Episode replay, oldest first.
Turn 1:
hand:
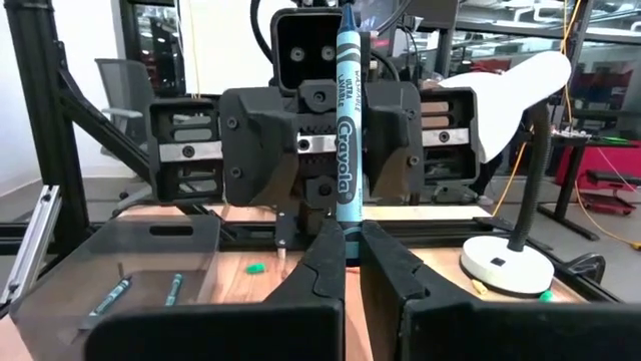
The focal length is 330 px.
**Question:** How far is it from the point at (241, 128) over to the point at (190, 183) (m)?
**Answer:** Just about 0.053 meters.

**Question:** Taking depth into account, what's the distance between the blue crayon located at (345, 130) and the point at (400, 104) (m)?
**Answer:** About 0.069 meters, straight-line.

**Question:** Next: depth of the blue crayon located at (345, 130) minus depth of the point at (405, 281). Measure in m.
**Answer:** Close to 0.043 meters.

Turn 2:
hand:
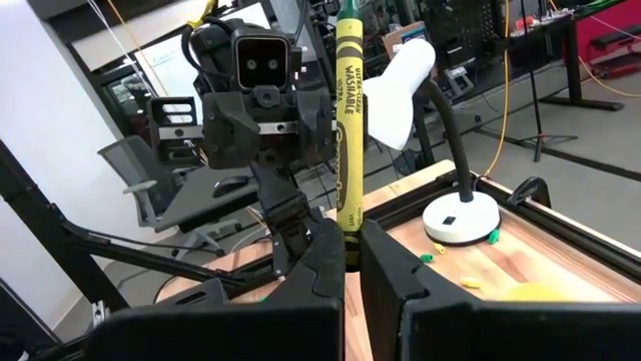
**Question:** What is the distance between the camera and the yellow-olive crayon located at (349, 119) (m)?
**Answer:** I'd estimate 0.098 meters.

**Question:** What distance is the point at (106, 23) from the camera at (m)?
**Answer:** It's 2.794 meters away.

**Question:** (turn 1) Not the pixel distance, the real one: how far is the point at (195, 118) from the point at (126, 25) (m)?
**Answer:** I'd say 3.626 meters.

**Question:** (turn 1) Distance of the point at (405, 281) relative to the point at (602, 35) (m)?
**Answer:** ~5.192 meters

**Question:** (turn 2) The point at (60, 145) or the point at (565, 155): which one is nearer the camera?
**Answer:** That's the point at (565, 155).

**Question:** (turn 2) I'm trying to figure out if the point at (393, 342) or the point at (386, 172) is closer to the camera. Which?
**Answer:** The point at (393, 342).

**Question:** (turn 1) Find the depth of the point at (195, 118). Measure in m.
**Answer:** About 0.183 meters from the camera.

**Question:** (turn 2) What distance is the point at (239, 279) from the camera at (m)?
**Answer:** It's roughly 0.622 meters from the lens.

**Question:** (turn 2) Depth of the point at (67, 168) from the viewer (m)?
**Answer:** 2.887 meters from the camera.

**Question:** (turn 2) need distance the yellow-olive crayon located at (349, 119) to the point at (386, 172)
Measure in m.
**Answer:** Estimated: 2.838 meters.

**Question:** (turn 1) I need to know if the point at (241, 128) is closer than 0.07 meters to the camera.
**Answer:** no

